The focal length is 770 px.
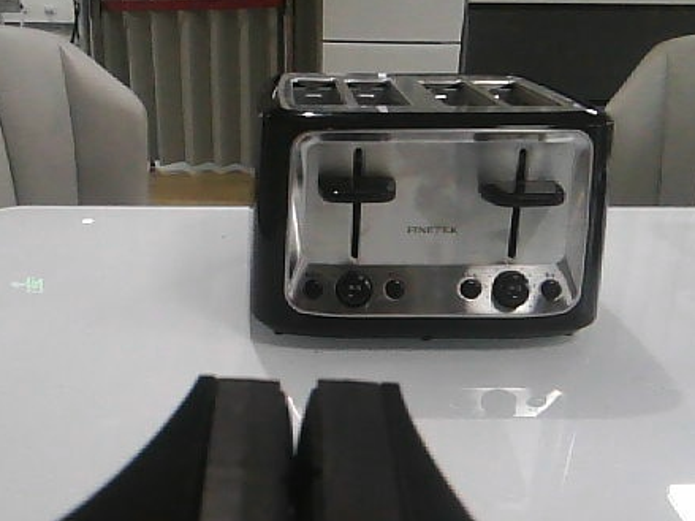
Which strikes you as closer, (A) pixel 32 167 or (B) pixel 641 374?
(B) pixel 641 374

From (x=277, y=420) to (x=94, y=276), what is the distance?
24.65 inches

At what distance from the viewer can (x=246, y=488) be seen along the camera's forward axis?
3.44 inches

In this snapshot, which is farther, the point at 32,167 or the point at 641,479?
the point at 32,167

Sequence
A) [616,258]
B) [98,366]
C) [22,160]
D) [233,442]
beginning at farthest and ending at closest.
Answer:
[22,160] > [616,258] > [98,366] > [233,442]

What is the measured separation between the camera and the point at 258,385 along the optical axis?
0.367ft

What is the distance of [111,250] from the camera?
752 mm

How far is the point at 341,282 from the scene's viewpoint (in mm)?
559

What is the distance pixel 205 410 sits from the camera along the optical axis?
0.341 ft

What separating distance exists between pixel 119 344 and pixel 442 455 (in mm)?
255

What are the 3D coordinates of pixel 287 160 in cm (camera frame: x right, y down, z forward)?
(-4.2, -6.9, 53.3)

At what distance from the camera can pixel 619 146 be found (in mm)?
1641

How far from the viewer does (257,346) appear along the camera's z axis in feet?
1.88

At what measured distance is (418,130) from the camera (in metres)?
0.53

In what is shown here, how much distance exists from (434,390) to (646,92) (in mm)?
1313

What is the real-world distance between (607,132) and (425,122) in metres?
0.13

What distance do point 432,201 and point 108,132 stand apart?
1.11 meters

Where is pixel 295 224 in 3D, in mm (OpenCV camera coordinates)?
(-37, -26, 547)

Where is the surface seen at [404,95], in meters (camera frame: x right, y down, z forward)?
(0.045, -0.130, 0.619)

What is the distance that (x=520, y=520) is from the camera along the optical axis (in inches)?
15.83

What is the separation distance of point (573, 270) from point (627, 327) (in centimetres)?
9.5

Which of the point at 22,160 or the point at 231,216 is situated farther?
the point at 22,160

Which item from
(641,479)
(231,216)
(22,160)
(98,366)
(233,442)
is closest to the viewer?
(233,442)
